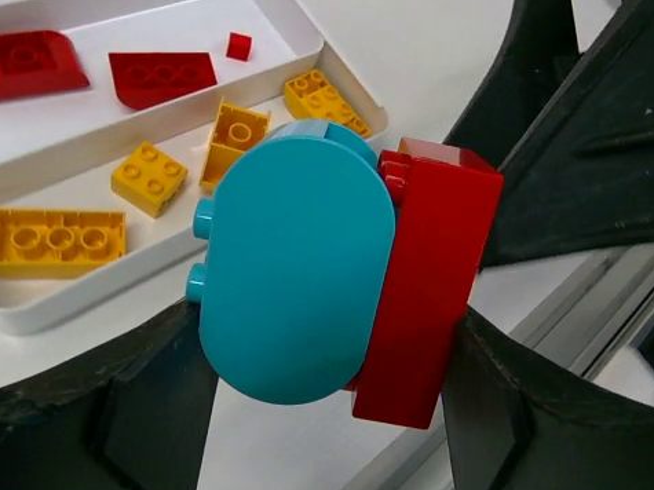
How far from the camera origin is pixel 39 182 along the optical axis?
0.309m

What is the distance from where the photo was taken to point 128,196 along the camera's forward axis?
323mm

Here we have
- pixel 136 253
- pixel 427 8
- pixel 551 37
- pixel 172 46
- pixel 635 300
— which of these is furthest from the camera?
pixel 427 8

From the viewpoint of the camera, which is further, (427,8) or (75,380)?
(427,8)

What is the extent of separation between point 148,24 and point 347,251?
34.3 cm

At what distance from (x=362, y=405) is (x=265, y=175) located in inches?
2.31

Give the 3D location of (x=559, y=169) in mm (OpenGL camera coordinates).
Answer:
(53, 17, -120)

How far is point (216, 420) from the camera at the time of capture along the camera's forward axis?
0.299m

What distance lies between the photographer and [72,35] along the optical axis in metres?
0.365

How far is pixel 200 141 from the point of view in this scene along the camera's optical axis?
1.189ft

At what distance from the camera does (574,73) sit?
0.397ft

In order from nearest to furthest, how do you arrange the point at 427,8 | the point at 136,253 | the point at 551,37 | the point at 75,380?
the point at 75,380, the point at 551,37, the point at 136,253, the point at 427,8

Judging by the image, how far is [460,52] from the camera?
497 mm

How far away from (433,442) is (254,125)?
229 mm

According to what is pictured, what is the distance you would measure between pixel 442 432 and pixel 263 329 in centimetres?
26.3

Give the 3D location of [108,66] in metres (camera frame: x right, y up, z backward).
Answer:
(-0.145, 0.118, -0.363)

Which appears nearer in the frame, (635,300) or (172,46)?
(172,46)

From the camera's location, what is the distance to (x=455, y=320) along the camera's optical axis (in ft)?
0.395

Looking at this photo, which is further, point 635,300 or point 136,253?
point 635,300

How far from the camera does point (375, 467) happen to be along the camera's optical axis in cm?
31.9

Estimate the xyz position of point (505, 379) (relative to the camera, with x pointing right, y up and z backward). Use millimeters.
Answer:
(28, -21, -85)

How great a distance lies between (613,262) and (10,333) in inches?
17.80
